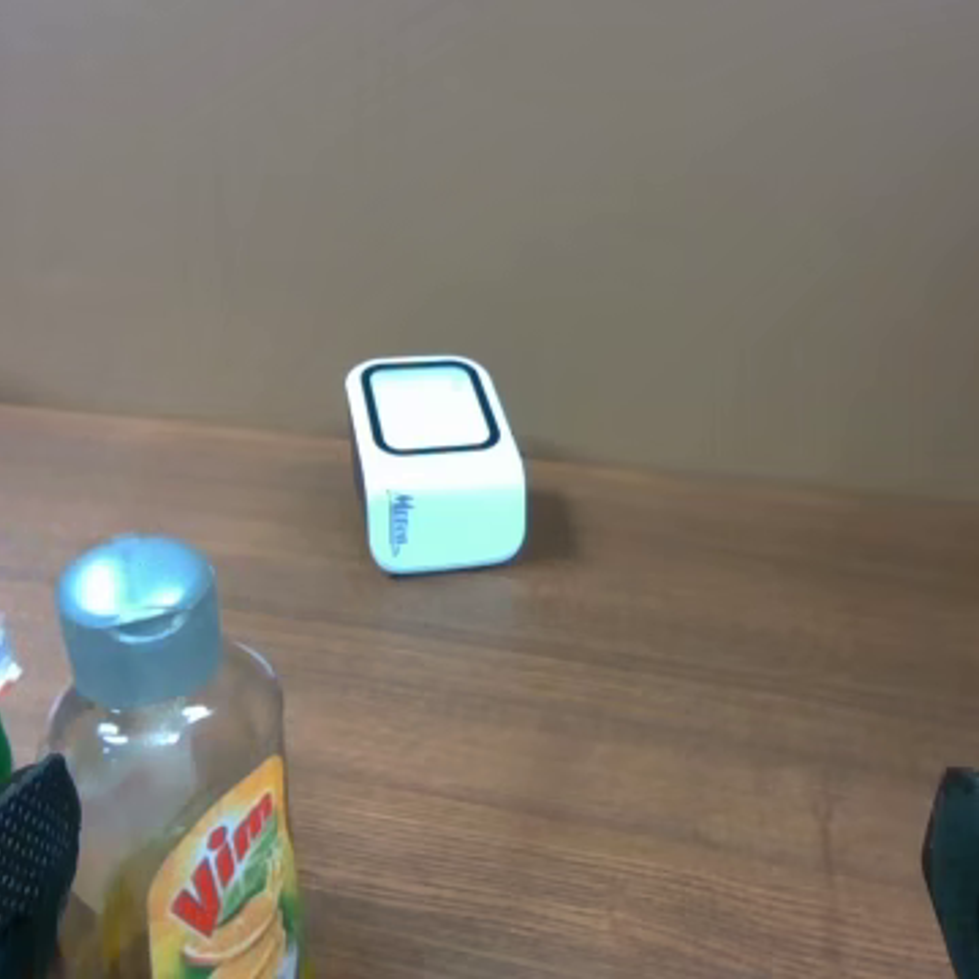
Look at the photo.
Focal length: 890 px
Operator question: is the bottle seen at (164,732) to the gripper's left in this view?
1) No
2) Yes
2
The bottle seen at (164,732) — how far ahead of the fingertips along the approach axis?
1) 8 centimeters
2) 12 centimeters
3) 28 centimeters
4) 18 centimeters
1
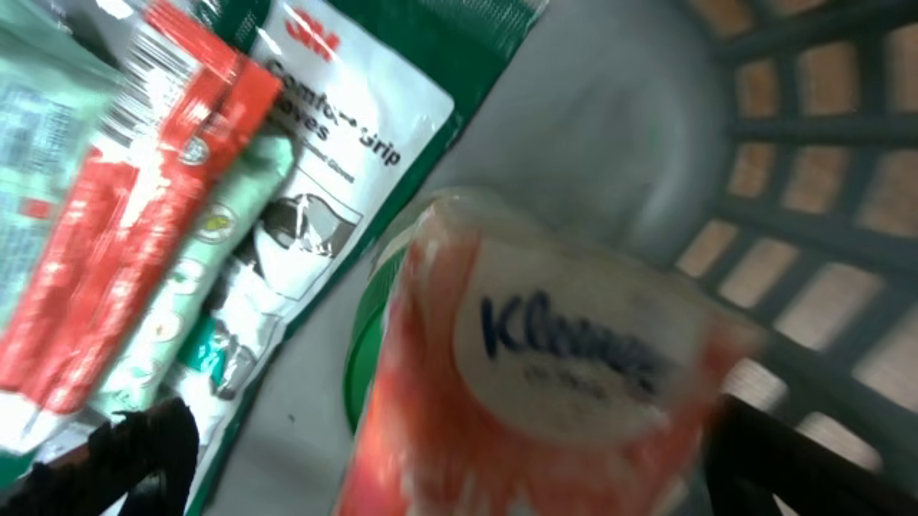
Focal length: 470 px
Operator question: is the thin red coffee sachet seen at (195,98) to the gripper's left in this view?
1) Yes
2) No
1
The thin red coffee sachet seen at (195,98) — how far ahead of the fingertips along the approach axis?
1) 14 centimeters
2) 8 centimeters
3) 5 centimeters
3
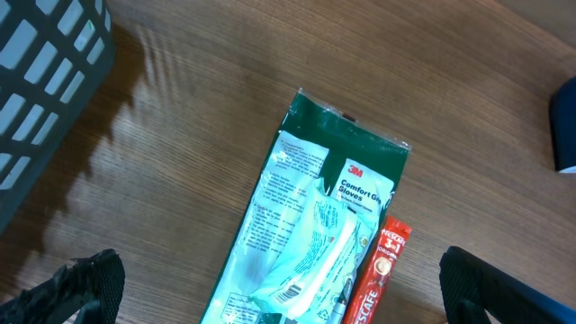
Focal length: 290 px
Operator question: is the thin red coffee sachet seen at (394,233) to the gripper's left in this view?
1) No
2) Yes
1
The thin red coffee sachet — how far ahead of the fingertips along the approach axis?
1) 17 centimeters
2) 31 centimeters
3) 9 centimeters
1
